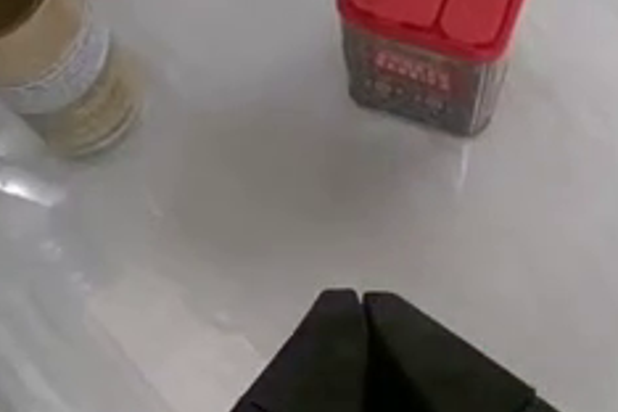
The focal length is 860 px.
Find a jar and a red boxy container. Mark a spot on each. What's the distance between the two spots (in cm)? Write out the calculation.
Jar: at (54, 72), depth ~ 33.1 cm
Red boxy container: at (434, 25), depth ~ 31.3 cm
Gap in the image plane ~ 14.5 cm
Depth gap = 33.1 - 31.3 = 1.8 cm
Straight-line distance = sqrt(gap in the image plane**2 + depth gap**2) = sqrt(14.5**2 + 1.8**2) = 14.6 cm
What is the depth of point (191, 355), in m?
0.366
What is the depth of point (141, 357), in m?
0.368
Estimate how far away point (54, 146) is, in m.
0.390
